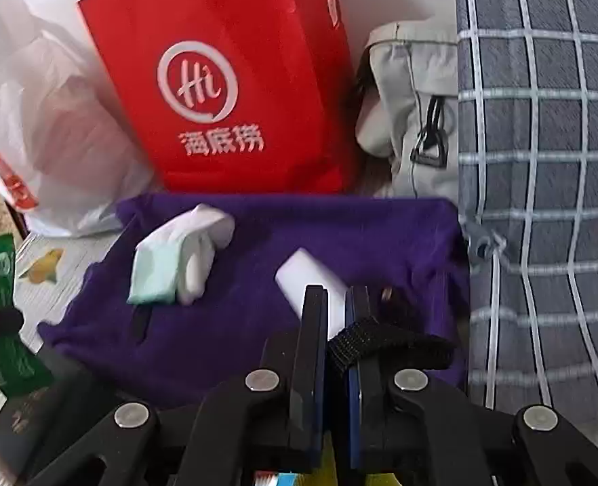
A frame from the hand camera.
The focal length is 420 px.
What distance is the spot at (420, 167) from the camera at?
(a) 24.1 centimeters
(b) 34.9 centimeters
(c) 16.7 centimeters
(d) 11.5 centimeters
b
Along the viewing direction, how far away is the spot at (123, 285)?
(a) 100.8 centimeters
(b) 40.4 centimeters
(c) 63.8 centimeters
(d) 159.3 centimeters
b
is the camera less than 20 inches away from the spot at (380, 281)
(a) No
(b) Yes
b
